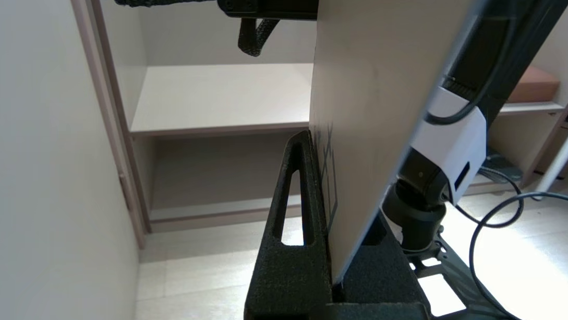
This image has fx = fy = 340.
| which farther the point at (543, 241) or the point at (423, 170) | The point at (543, 241) |
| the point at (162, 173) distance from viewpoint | 133.3 cm |
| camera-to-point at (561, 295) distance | 108.8 cm |
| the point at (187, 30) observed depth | 125.3 cm |
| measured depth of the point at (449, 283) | 46.3 cm |
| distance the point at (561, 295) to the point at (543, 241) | 24.2 cm |
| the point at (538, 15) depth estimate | 33.7 cm |
